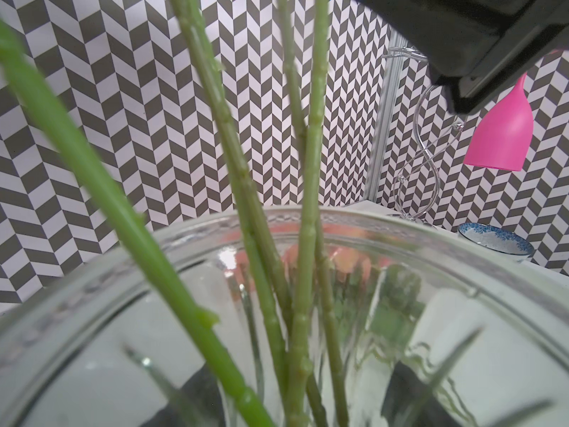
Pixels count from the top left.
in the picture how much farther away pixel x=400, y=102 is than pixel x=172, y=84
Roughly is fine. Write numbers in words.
Thirty-five centimetres.
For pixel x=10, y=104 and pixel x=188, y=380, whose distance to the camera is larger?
Pixel x=10, y=104.
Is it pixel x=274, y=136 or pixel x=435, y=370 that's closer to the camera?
Pixel x=435, y=370.
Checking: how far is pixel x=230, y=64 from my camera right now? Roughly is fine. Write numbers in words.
Forty-two centimetres.
